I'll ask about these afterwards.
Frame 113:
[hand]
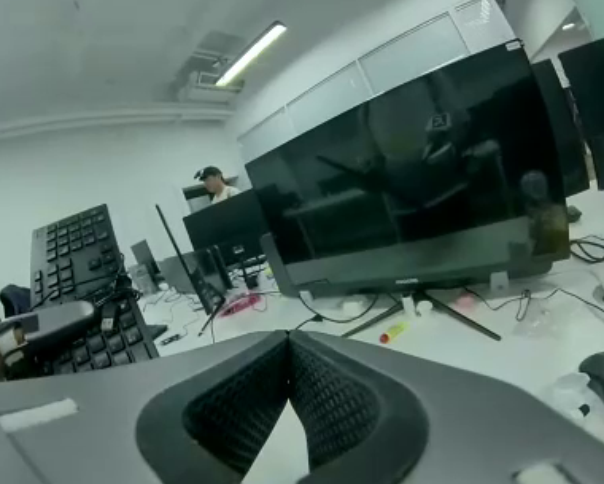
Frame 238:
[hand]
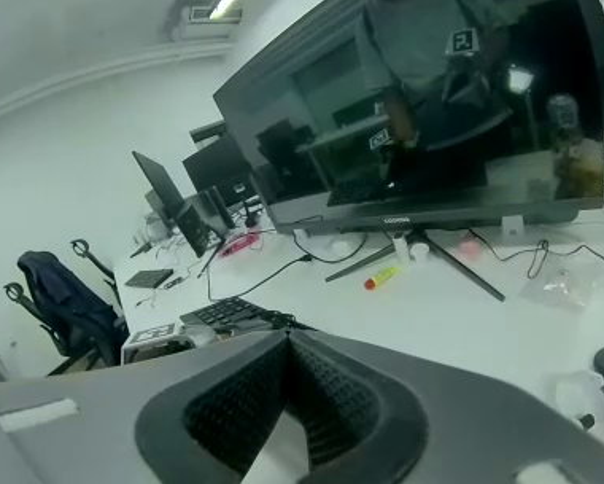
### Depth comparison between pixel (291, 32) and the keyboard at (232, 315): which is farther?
The keyboard at (232, 315).

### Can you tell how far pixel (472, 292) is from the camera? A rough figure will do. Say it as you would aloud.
Three hundred thirty-seven millimetres.

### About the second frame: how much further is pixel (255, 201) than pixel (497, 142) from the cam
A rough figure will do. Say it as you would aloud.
One thousand fifty-one millimetres.

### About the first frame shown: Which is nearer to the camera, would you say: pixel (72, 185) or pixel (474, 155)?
Pixel (474, 155).

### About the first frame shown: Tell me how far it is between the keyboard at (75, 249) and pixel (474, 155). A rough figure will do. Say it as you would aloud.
Six hundred nineteen millimetres.

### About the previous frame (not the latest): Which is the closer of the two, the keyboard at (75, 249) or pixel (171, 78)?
The keyboard at (75, 249).

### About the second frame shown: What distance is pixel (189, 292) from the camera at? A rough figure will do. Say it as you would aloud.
Seven hundred ninety-four millimetres.

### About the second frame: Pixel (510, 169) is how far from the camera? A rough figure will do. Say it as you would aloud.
Two hundred forty-nine millimetres.

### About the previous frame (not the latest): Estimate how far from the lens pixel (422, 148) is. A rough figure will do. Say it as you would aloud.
Three hundred seventy-six millimetres.

